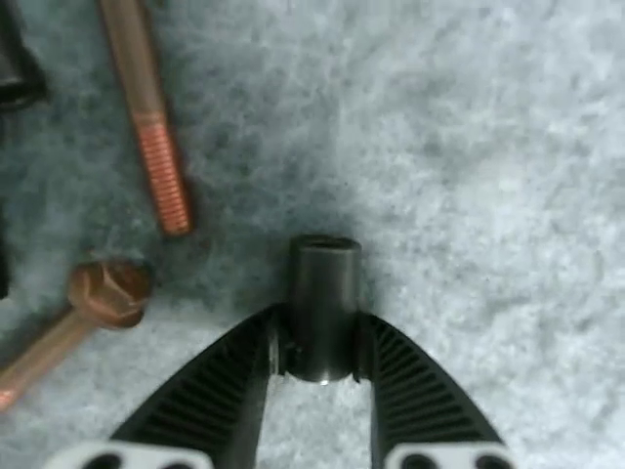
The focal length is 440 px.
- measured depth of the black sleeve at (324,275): 10.2 cm.
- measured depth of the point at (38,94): 10.3 cm.
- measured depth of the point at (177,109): 10.5 cm.
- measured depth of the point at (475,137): 10.7 cm.
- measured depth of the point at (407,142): 10.7 cm.
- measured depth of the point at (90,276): 10.4 cm.
